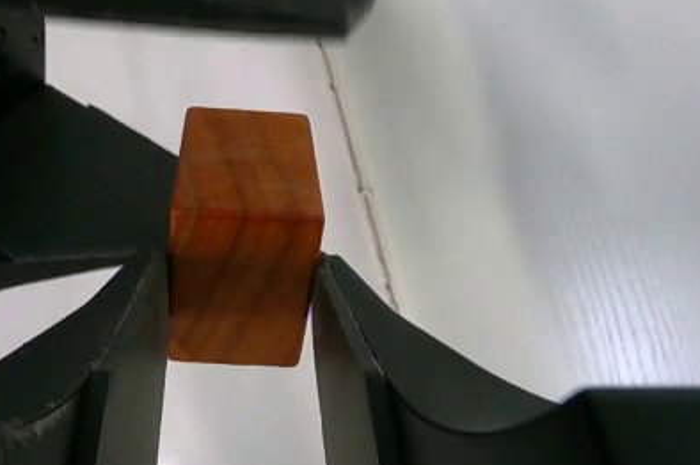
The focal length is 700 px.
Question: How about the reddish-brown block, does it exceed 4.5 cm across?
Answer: No

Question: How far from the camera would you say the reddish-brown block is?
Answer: ~13.6 cm

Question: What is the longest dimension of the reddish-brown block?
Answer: ~5.7 cm

